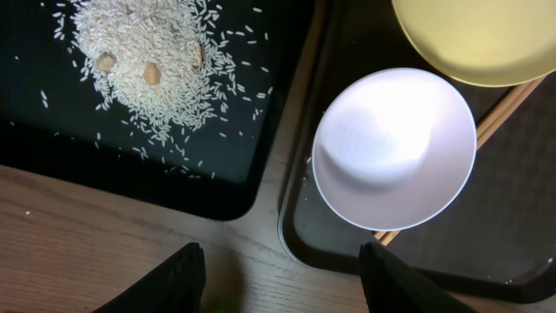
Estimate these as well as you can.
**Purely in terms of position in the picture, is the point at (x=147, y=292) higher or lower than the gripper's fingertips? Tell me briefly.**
The point at (x=147, y=292) is lower in the picture.

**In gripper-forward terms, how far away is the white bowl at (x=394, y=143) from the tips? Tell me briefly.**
Around 153 millimeters to go.

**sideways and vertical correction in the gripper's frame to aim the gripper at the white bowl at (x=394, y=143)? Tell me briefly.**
Move 99 millimeters to the right and 25 millimeters down.

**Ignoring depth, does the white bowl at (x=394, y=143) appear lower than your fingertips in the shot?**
No.

